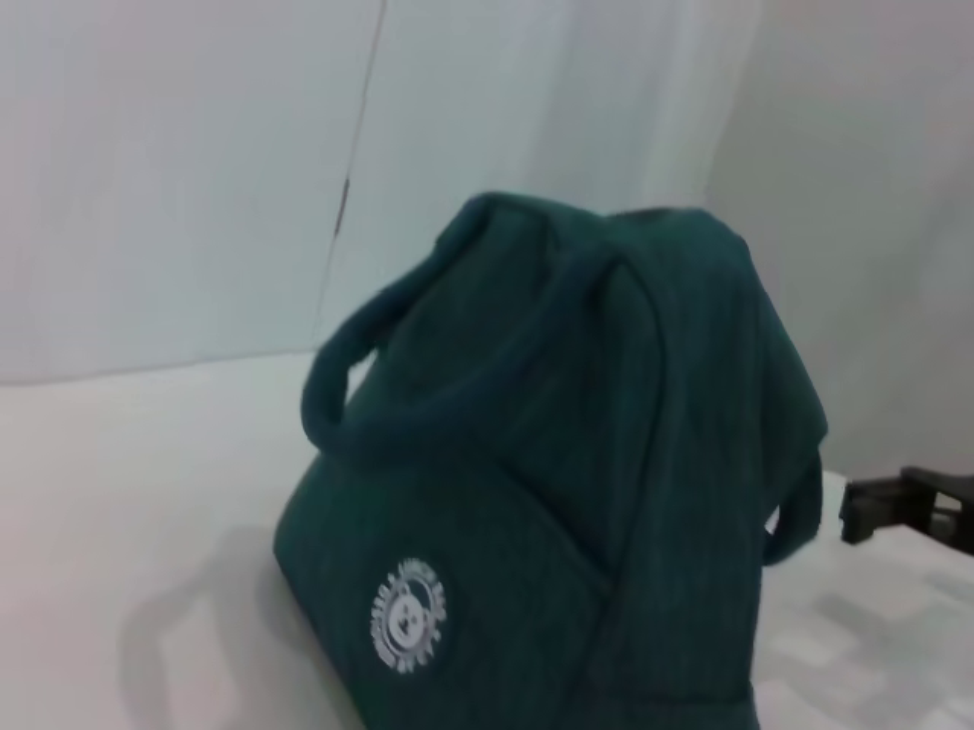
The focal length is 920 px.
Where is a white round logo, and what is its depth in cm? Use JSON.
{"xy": [408, 621], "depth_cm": 31.2}
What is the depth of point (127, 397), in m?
0.558
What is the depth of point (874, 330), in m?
1.442
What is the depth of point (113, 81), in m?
0.510
